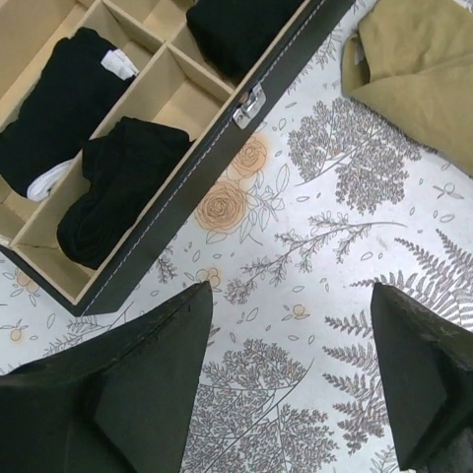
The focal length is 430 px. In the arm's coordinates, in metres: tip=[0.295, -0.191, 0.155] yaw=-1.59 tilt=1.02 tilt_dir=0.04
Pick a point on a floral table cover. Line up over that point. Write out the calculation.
Floral table cover: pixel (339, 211)
Spot straight below the gripper: (312, 298)
Error right in the picture ≈ 0.019 m
Error up in the picture ≈ 0.059 m
Picture right, in the arm's axes = (cos(yaw), sin(yaw)) = (cos(-1.59), sin(-1.59)) = (-0.019, -1.000)
Picture up, in the arm's axes = (-sin(yaw), cos(yaw)) = (1.000, -0.019)
Move = error right × picture right + error up × picture up = 0.019 × (-0.019, -1.000) + 0.059 × (1.000, -0.019) = (0.059, -0.020) m
Target = tip + move = (0.295, -0.191) + (0.059, -0.020) = (0.354, -0.211) m
Distance to move = √(0.059² + (-0.020)²) = 0.062 m
Lined up already (within 0.02 m)? 0.062 ≥ 0.02, so no
